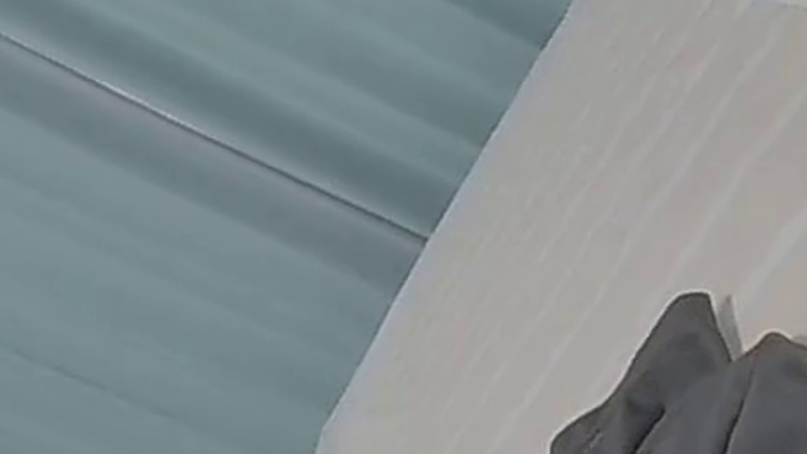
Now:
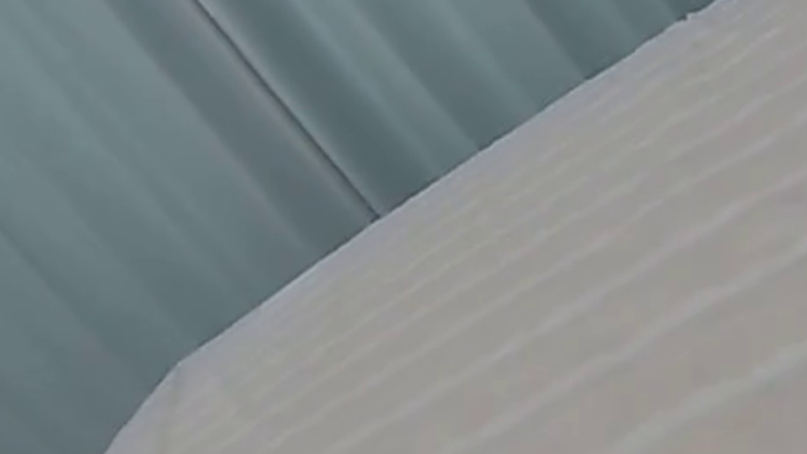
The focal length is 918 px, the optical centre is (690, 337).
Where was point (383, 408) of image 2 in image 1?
[484, 340]
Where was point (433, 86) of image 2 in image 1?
[431, 117]
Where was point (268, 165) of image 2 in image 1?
[326, 243]
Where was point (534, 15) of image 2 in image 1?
[487, 22]
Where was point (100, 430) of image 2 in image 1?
out of view
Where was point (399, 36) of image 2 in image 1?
[383, 89]
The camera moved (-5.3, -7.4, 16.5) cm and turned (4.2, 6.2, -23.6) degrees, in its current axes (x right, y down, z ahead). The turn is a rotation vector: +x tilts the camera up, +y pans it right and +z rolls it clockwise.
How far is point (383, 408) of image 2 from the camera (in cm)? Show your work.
Same point in image 1: (484, 340)
Lens distortion: too large to triangulate
Depth ≈ 55.6 cm
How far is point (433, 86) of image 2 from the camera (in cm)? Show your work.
Same point in image 1: (431, 117)
Lens distortion: too large to triangulate
Depth ≈ 140.2 cm
